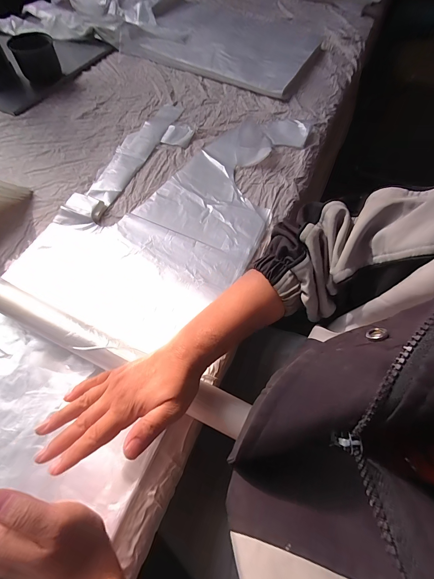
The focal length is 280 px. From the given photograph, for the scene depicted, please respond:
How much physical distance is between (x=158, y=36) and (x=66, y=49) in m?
0.257

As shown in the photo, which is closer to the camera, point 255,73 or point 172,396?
point 172,396

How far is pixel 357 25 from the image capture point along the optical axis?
88.0 centimetres

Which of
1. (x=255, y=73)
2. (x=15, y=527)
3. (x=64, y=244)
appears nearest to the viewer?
(x=15, y=527)

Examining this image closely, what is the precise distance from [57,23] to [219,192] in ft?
2.353

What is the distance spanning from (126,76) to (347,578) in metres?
0.892

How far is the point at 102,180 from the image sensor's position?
501 mm

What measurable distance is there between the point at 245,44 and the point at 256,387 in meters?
0.823

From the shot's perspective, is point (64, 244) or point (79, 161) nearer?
point (64, 244)

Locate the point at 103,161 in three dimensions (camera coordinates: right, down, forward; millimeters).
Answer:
(-215, -243, 530)

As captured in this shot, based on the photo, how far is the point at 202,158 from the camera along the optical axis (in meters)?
0.537

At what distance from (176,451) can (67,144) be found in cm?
58.0

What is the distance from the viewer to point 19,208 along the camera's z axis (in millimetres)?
471

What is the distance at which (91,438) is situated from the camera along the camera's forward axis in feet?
0.769

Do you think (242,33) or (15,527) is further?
(242,33)

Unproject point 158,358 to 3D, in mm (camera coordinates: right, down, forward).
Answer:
(-57, 68, 277)

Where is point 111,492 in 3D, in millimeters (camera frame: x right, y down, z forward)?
(-108, 208, 291)

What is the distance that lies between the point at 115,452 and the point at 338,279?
0.973ft

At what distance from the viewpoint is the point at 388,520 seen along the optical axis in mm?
110

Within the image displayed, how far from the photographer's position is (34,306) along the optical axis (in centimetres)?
34.8

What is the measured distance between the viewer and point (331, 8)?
3.025ft

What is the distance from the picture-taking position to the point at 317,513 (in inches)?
6.55

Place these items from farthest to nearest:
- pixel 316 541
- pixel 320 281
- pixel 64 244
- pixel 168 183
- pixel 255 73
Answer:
pixel 255 73
pixel 168 183
pixel 64 244
pixel 320 281
pixel 316 541
